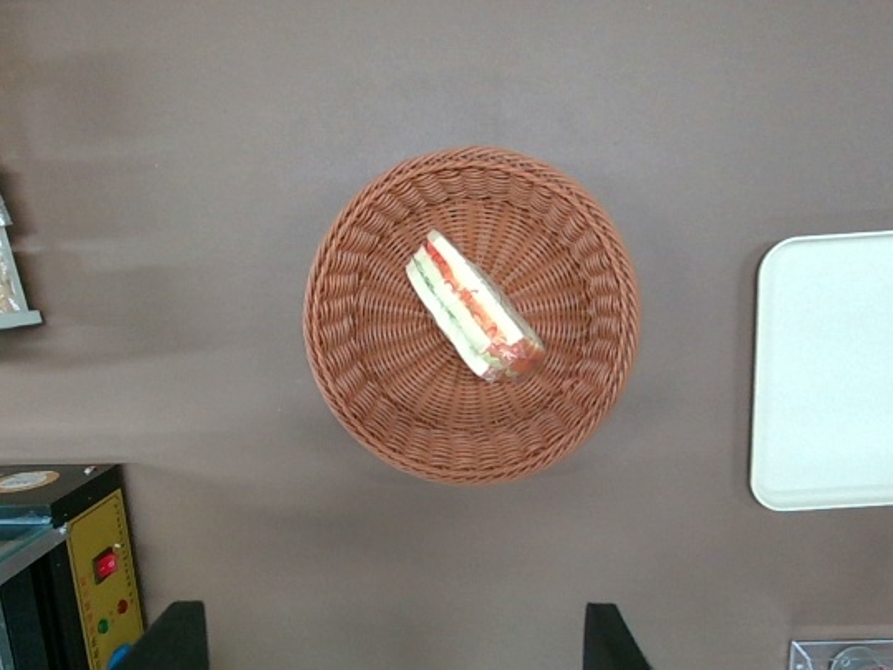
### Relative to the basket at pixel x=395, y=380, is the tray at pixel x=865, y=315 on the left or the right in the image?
right

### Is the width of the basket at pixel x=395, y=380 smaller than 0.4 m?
yes

